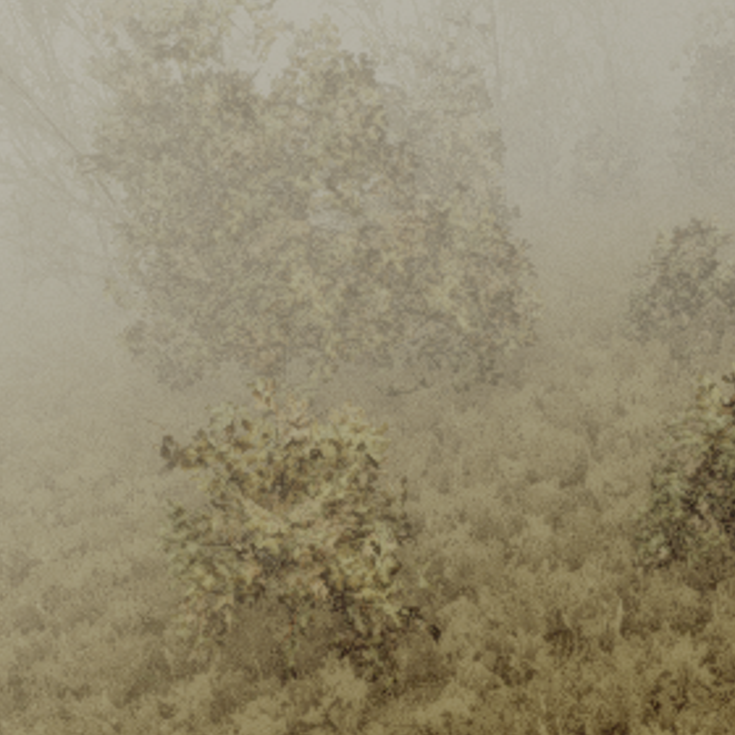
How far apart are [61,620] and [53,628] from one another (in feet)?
0.59

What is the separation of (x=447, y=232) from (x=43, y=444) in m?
6.76

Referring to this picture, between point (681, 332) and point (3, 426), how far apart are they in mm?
11421

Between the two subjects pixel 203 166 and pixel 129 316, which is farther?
pixel 129 316

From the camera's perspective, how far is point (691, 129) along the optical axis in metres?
23.5

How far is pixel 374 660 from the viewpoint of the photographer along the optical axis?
7.19 meters

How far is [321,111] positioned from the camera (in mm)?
11004

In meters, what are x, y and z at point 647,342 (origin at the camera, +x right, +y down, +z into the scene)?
(4.49, -0.40, 12.86)

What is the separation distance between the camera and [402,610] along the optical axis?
724 centimetres

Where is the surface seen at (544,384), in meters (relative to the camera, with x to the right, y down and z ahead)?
(2.88, 0.27, 13.10)

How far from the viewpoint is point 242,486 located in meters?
7.63

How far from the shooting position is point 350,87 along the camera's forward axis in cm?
1114

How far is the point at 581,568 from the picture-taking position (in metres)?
8.41

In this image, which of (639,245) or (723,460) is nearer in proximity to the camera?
(723,460)

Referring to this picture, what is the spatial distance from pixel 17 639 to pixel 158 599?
1384 millimetres

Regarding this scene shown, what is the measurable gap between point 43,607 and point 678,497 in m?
7.16

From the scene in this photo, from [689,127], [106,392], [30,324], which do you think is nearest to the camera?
[106,392]

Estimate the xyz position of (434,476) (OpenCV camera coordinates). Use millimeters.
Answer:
(911, 1379, 10662)

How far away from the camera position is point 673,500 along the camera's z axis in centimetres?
758

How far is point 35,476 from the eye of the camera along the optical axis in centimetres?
1290

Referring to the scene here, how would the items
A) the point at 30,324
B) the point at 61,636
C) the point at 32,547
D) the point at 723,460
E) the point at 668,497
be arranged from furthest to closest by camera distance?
the point at 30,324 → the point at 32,547 → the point at 61,636 → the point at 668,497 → the point at 723,460

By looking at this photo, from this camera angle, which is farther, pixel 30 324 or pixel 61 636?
pixel 30 324

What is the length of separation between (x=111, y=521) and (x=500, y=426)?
519 cm
